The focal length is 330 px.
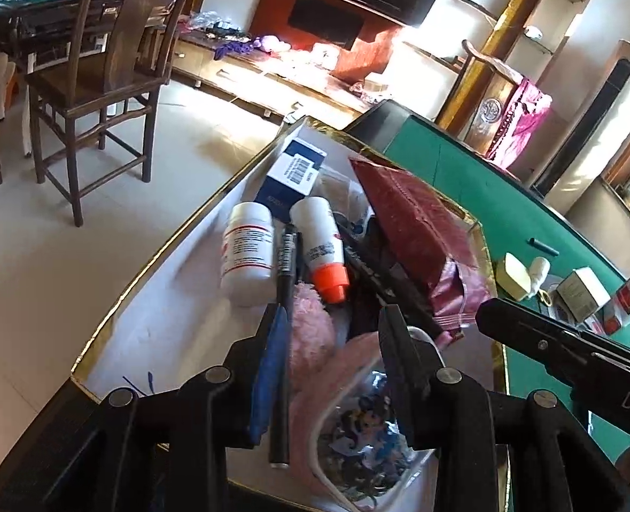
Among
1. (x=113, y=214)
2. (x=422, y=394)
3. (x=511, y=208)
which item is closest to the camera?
(x=422, y=394)

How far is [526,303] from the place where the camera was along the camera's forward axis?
1.131ft

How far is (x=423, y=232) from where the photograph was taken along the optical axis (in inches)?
9.04

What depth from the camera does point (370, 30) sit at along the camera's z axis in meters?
1.812

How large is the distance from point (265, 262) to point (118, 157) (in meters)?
1.487

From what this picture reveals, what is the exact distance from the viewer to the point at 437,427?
67 millimetres

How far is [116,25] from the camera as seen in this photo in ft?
2.047

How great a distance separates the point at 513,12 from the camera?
1361mm

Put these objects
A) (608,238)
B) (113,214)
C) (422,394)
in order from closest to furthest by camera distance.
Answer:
(422,394), (113,214), (608,238)

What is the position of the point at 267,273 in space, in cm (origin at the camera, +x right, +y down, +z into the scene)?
(-2.6, 1.0, 17.8)

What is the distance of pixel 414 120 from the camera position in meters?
0.663

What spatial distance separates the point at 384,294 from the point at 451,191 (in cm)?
33.9

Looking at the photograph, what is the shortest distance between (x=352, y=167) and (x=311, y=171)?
43 millimetres

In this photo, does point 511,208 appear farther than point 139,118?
No

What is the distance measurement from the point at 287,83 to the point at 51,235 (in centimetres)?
157.3

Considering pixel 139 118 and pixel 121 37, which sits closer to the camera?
pixel 121 37

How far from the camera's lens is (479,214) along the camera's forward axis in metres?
0.458

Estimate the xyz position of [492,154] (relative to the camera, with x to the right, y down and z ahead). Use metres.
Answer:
(0.712, -0.403, 1.142)

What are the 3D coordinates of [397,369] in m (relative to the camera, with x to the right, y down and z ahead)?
(0.023, 0.032, 0.087)

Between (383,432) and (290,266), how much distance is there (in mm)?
101

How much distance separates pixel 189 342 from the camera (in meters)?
0.165

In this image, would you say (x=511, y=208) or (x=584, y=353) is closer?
(x=584, y=353)

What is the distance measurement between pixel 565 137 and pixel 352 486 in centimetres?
226.3
